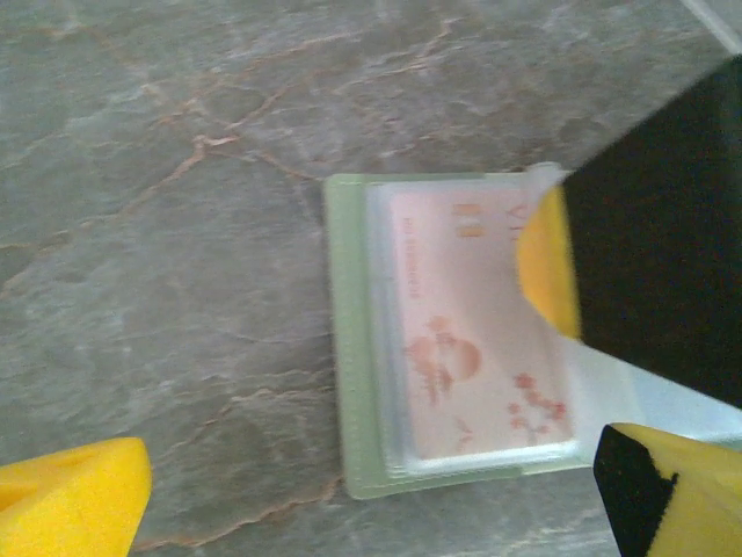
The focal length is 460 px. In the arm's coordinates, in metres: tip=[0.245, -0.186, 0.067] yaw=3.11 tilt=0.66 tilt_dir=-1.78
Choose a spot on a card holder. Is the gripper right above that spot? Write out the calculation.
Card holder: at (344, 349)
Going straight down, the gripper lands at: (350, 420)
Offset right in the image ≈ -0.002 m
Offset up in the image ≈ 0.023 m
Image right, in the arm's axes = (cos(yaw), sin(yaw)) = (cos(3.11), sin(3.11)) = (-1.000, 0.032)
Image up, in the arm's axes = (-sin(yaw), cos(yaw)) = (-0.032, -1.000)
Move = offset right · image right + offset up · image up = -0.002 · (-1.000, 0.032) + 0.023 · (-0.032, -1.000) = (0.001, -0.023) m
Target = tip + move = (0.245, -0.186) + (0.001, -0.023) = (0.246, -0.209) m
Length of the move = √(0.001² + (-0.023)²) = 0.023 m
Lined up (within 0.02 m)? 0.023 ≥ 0.02, so no
